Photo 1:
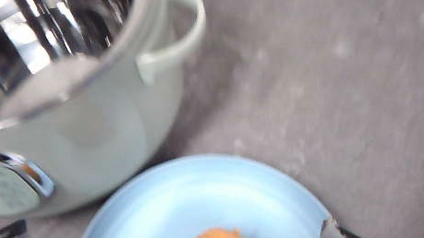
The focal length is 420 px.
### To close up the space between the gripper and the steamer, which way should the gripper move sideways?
Left

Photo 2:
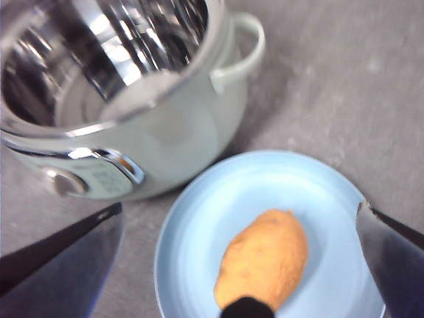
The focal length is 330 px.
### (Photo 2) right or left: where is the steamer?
Left

